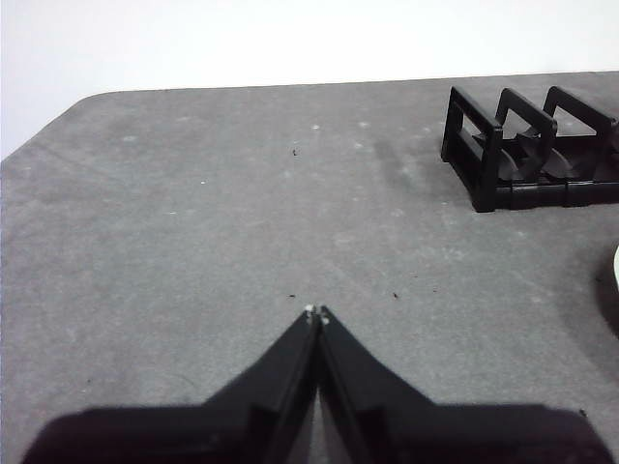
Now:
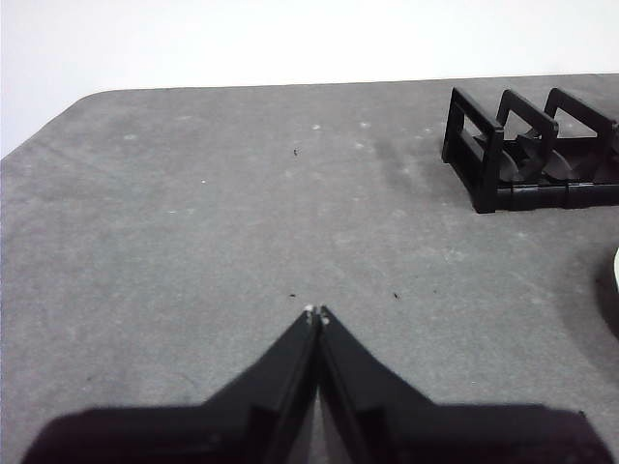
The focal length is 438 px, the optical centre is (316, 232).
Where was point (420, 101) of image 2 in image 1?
[419, 101]
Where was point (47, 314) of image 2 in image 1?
[47, 316]
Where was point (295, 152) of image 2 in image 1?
[294, 152]
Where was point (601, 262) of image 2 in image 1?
[601, 260]
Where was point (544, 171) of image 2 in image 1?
[543, 170]
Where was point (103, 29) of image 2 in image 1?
[102, 31]
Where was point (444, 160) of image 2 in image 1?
[443, 160]
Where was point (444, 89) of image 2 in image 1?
[443, 88]
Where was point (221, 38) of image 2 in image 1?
[219, 38]
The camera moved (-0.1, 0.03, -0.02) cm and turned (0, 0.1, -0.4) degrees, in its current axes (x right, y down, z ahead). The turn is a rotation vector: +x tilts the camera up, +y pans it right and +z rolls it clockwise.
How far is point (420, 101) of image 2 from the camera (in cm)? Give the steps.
Match in image 1: (419, 101)
Lens distortion: small
With the camera's turn undone = (419, 101) rotated by (0, -0.1, 0.4) degrees = (419, 102)
Shift in x = 419 - 420 = -1 px, too small to triangulate
Depth ≈ 64.6 cm
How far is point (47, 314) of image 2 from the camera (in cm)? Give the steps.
Match in image 1: (47, 316)
Lens distortion: small
With the camera's turn undone = (47, 316) rotated by (0, -0.1, 0.4) degrees = (45, 314)
Shift in x = 45 - 47 = -2 px, too small to triangulate
Depth ≈ 30.2 cm
